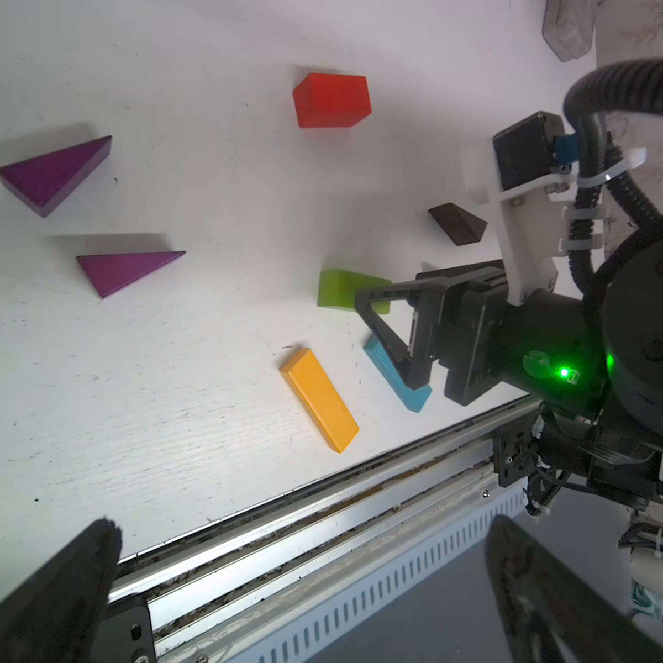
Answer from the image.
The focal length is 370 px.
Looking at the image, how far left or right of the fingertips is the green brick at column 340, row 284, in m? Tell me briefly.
Approximately 0.032 metres right.
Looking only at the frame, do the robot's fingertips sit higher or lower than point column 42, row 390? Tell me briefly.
In the frame, the robot's fingertips appear lower than point column 42, row 390.
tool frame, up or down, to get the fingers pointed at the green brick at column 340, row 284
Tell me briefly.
Go down.
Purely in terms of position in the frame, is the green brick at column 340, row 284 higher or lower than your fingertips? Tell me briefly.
The green brick at column 340, row 284 is higher in the frame.
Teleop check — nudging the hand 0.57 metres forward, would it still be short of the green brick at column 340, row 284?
no
